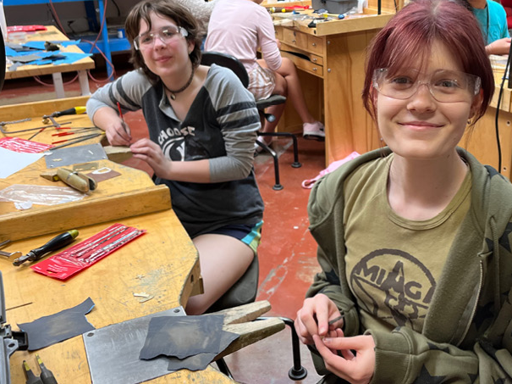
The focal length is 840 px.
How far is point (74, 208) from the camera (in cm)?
179.3
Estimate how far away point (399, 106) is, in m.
1.410
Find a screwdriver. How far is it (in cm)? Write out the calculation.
Pixel: (48, 247)
Edge pixels: (13, 264), (78, 231)
Span in the image = sqrt((78 - 13)**2 + (264 - 231)**2) = 73 px
Real span ~ 14.7 cm
Depth = focal length * real span / span in the image = 840 * 14.7 / 73 = 169.2 cm
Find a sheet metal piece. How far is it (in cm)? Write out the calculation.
Pixel: (183, 336)
Edge pixels: (144, 344), (222, 331)
Span in the image = sqrt((222 - 144)**2 + (344 - 331)**2) = 79 px
Real span ~ 13.9 cm
Depth = focal length * real span / span in the image = 840 * 13.9 / 79 = 147.8 cm
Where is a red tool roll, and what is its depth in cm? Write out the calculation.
Pixel: (87, 252)
Edge pixels: (38, 272), (145, 230)
Span in the image = sqrt((145 - 38)**2 + (272 - 230)**2) = 115 px
Real span ~ 23.2 cm
Depth = focal length * real span / span in the image = 840 * 23.2 / 115 = 169.5 cm
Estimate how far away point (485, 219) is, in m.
1.418
